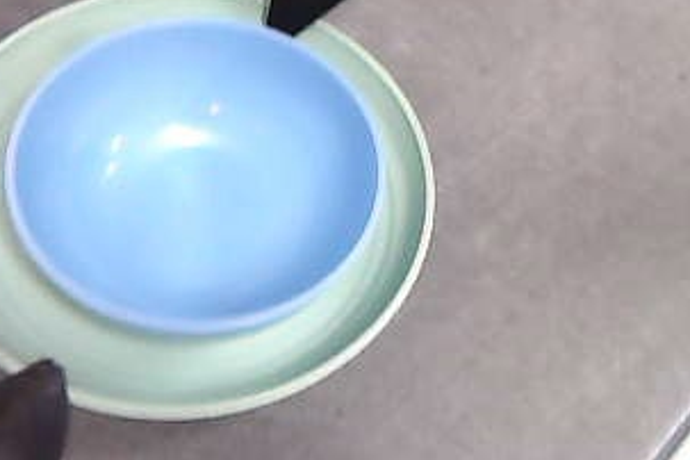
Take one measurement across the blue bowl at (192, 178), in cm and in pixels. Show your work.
True size ~ 14.0 cm
Opposite edges: (5, 176), (379, 176)
Apparent size = 379 - 5 = 374 px
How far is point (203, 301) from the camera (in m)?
0.398
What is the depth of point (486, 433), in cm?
40.9
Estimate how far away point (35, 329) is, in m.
0.371
